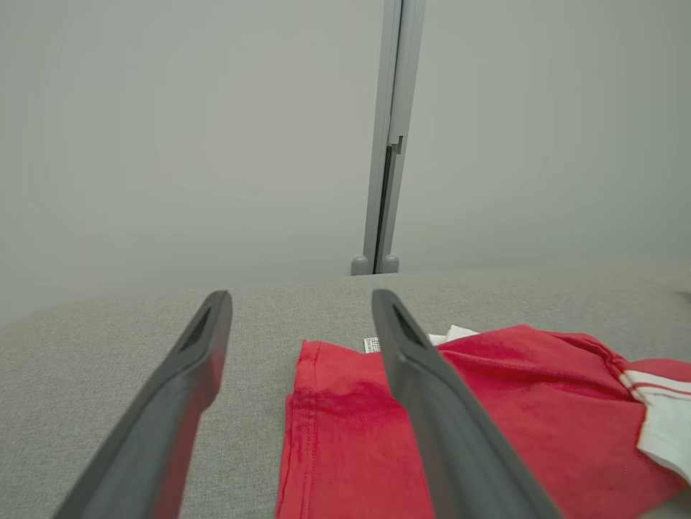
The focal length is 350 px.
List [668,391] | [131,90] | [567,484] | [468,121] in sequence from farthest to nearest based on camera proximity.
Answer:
[468,121] → [131,90] → [668,391] → [567,484]

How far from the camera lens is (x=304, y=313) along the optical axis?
39.9 cm

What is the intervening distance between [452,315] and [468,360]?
0.450 feet

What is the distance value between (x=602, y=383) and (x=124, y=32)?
0.78 metres

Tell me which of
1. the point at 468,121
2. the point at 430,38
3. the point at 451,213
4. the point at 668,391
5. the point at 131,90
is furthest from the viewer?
the point at 451,213

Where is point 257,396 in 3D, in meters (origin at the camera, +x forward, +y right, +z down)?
(0.281, -0.073, 0.114)

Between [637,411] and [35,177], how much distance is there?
90.4 cm

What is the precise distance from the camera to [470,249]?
2.909 ft

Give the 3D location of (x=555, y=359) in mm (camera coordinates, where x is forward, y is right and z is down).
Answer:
(263, 152, 73)

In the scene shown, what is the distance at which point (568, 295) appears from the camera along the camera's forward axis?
0.47 meters

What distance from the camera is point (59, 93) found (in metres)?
0.56

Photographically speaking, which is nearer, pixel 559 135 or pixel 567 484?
pixel 567 484

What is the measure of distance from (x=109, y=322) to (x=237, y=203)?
0.40m

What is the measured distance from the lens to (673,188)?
91.9 cm

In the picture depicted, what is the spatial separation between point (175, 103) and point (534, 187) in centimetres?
78.3

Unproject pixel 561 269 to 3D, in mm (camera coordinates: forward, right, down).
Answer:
(558, 326, 16)

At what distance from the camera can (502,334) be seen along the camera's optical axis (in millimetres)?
285

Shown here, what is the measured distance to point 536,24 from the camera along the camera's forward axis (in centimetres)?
69.2

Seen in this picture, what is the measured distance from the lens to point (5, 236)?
0.63 metres

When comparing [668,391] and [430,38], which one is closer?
[668,391]

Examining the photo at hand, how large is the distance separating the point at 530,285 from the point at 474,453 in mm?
487

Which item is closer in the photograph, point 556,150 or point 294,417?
point 294,417

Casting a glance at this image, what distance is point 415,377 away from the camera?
0.08m
